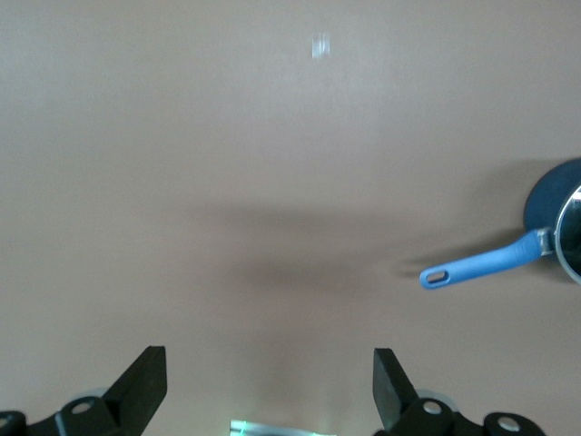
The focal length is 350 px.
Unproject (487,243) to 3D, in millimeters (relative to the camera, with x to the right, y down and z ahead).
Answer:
(287, 33, 519)

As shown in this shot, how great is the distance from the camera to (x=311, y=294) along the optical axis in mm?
561

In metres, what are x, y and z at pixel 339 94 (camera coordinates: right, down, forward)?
(0.063, -0.177, 0.485)

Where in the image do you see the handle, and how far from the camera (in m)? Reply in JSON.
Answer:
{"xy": [480, 266], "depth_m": 0.429}

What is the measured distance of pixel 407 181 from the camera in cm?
50.7

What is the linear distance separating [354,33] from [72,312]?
25.00 inches

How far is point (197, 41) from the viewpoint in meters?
0.482

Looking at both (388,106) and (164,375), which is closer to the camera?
(164,375)

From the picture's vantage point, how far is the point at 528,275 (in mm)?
526

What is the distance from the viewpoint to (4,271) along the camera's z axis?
59.5cm

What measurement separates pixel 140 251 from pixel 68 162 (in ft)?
0.570

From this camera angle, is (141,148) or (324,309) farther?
(324,309)

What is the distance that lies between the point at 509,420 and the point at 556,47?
1.740 feet

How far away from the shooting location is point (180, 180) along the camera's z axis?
0.532 meters

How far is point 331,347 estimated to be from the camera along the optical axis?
0.582 metres

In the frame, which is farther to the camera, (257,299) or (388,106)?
(257,299)

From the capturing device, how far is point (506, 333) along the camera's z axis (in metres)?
0.551

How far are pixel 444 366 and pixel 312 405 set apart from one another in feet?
0.765
